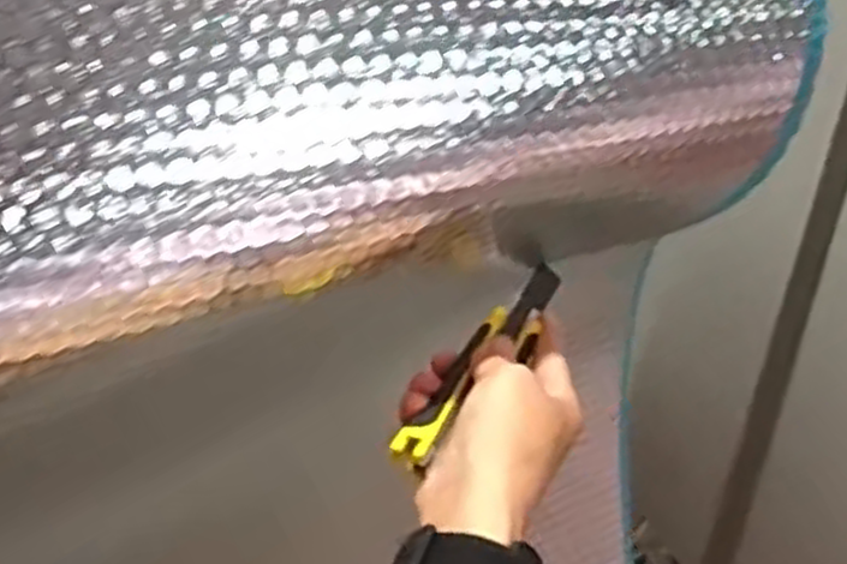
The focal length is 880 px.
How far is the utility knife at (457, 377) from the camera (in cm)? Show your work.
Opposite edges: (558, 274), (408, 464)
Real size across the view ≈ 12.9 cm
Apparent size = √((558 - 408)² + (464 - 274)²) = 242 px
Depth = focal length × real size / apparent size = 880 × 12.9 / 242 = 46.9 cm
